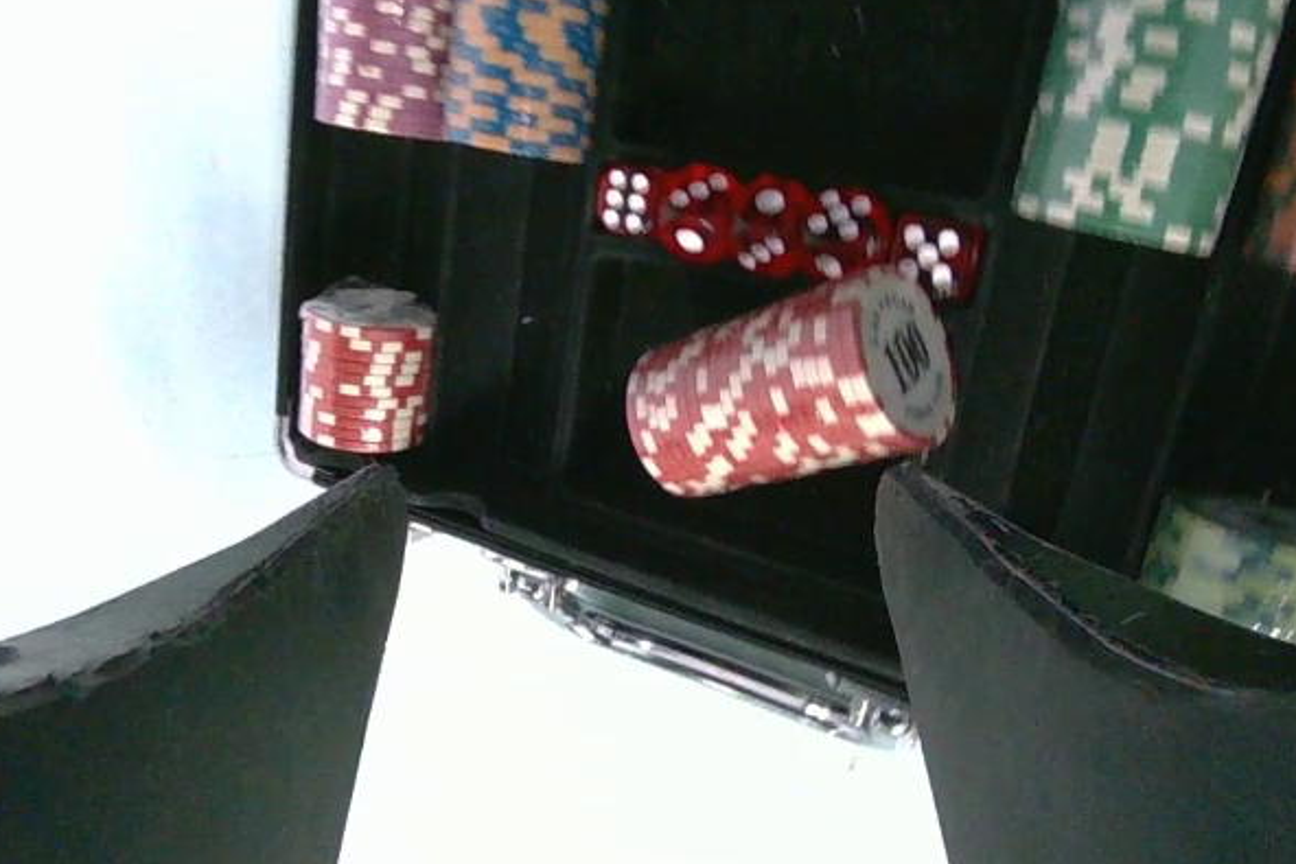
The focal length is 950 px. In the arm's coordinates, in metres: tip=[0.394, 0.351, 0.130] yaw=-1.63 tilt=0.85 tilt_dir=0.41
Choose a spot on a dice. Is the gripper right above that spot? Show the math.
Dice: pixel (938, 243)
Going straight down, the gripper lands at: (769, 421)
Offset right in the picture ≈ 0.029 m
Offset up in the picture ≈ 0.038 m
Picture right, in the arm's axes = (cos(yaw), sin(yaw)) = (cos(-1.63), sin(-1.63)) = (-0.059, -0.998)
Picture up, in the arm's axes = (-sin(yaw), cos(yaw)) = (0.998, -0.059)
Move = offset right × picture right + offset up × picture up = 0.029 × (-0.059, -0.998) + 0.038 × (0.998, -0.059) = (0.036, -0.031) m
Target = tip + move = (0.394, 0.351) + (0.036, -0.031) = (0.430, 0.320) m
Length of the move = √(0.036² + (-0.031)²) = 0.048 m
Lined up (within 0.02 m)? 0.048 ≥ 0.02, so no
